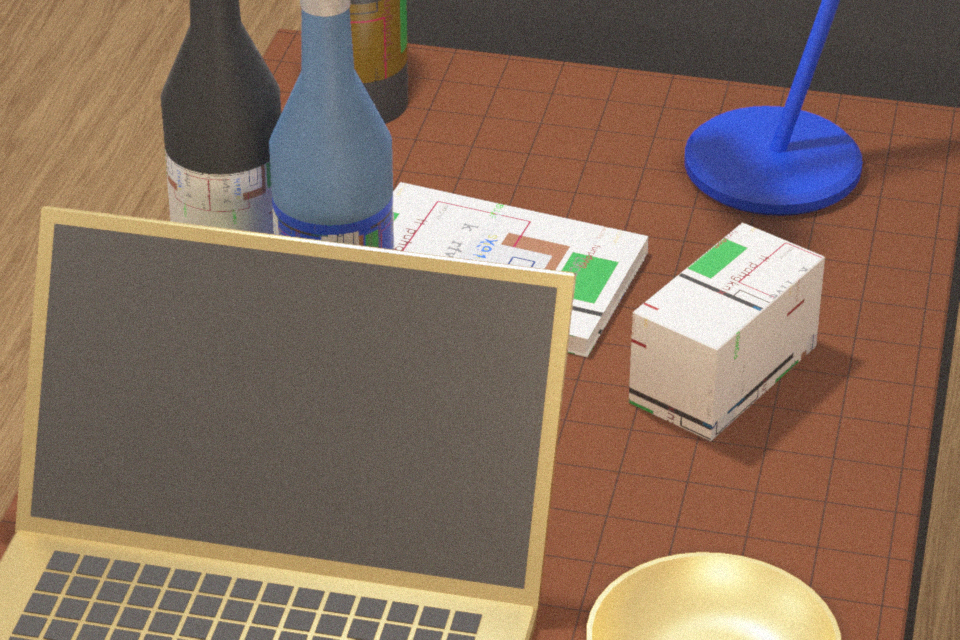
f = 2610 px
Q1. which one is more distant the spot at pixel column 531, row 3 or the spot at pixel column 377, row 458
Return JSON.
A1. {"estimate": "spot at pixel column 531, row 3"}

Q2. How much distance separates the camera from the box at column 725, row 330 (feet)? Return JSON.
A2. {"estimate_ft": 5.4}

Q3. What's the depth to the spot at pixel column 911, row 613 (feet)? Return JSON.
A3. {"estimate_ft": 8.4}

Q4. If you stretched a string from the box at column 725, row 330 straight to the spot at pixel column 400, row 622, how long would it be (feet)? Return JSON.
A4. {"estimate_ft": 1.0}

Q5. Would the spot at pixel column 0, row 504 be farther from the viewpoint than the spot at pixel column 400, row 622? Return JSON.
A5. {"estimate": true}

